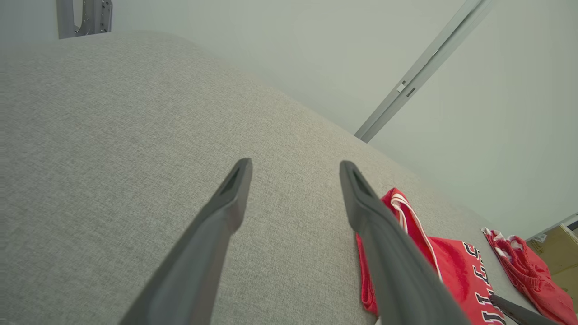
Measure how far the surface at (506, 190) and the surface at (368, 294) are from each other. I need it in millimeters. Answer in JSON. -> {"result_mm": 995}
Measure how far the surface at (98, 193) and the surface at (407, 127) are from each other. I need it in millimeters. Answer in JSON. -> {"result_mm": 839}
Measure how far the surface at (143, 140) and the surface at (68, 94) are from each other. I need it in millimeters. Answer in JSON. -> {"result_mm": 87}
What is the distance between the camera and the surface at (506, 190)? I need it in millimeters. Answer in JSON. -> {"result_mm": 833}
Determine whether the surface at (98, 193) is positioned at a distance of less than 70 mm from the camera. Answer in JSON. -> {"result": false}
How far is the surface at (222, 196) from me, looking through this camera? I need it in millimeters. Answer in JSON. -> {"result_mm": 84}
